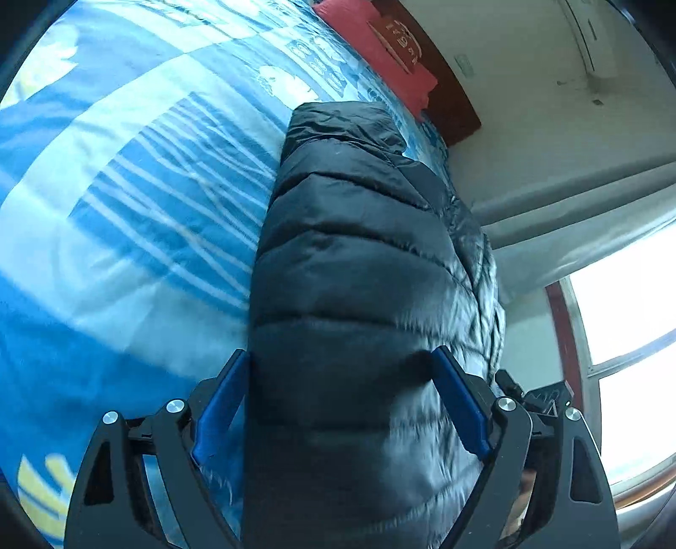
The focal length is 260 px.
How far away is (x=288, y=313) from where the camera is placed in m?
0.112

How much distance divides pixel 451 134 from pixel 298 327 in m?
1.867

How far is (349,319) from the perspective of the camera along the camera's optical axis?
0.359 feet

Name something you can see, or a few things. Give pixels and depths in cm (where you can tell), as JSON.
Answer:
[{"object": "blue patterned bedspread", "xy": [127, 211], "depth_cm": 9.2}, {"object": "dark headboard", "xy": [448, 97], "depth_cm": 123.6}, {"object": "black quilted puffer jacket", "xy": [351, 270], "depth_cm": 11.9}, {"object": "red pillow", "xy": [380, 47]}]

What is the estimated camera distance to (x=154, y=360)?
90 millimetres

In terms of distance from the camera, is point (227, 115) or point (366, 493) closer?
point (366, 493)

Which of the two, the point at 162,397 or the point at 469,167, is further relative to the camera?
the point at 469,167

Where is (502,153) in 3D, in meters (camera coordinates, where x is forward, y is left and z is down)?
(1.168, -0.958, -0.763)

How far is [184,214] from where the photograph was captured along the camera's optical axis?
12.2cm

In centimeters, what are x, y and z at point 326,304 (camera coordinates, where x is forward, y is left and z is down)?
(11.1, 0.6, 0.9)

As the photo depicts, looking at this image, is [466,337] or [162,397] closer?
[162,397]

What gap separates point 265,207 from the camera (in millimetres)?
175

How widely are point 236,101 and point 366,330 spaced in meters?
0.214

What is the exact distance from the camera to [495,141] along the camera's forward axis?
1.238 m

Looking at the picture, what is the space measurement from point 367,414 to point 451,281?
93 millimetres

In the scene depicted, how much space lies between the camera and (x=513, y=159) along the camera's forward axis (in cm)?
109.5

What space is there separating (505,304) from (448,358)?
91.6 centimetres

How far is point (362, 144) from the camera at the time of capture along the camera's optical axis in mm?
165
